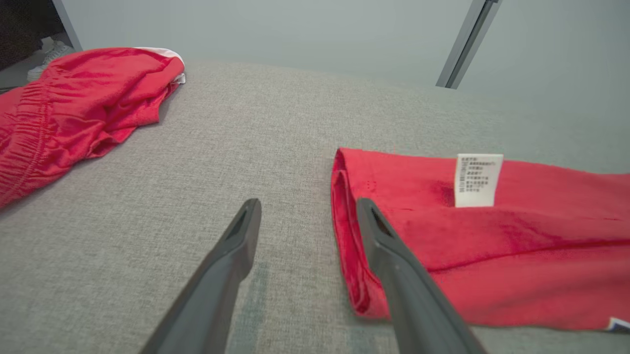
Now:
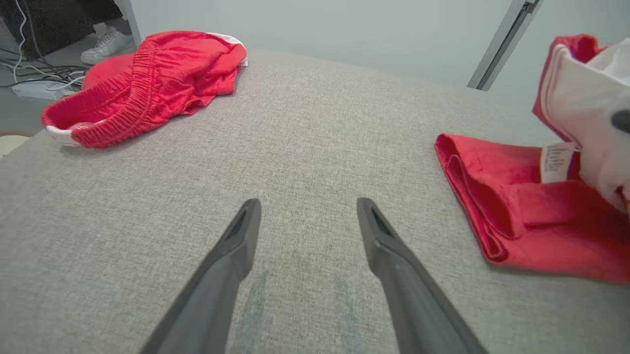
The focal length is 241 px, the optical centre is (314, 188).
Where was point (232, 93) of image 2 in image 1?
[159, 122]
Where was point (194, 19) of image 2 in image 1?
[140, 29]
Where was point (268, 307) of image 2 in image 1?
out of view
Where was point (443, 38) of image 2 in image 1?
[408, 34]
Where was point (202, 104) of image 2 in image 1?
[115, 141]
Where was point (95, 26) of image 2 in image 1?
[43, 41]
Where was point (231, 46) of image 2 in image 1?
[167, 60]
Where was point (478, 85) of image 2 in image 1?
[447, 83]
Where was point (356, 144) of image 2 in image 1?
[307, 179]
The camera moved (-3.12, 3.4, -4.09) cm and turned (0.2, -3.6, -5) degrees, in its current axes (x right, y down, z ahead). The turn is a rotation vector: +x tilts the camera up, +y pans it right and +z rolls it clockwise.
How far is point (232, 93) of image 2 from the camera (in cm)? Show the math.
In image 1: (159, 122)
Lens distortion: small
Without the rotation = (159, 122) rotated by (-0.2, 3.6, 5) degrees = (186, 113)
Shift in x = 186 − 232 = -46 px
Pixels from centre = 186 − 314 = -128 px
Depth = (focal length × move right − pixels from centre × move ahead) ÷ shift = (241 × (-3.12) − (-128) × (-4.09)) ÷ (-46) = (-751.92 − 523.52) ÷ (-46) = -1275.44 ÷ (-46) = 27.7 cm
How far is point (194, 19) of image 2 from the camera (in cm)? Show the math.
In image 1: (140, 29)
Lens distortion: too large to triangulate
Depth by eye ≈ 65.3 cm
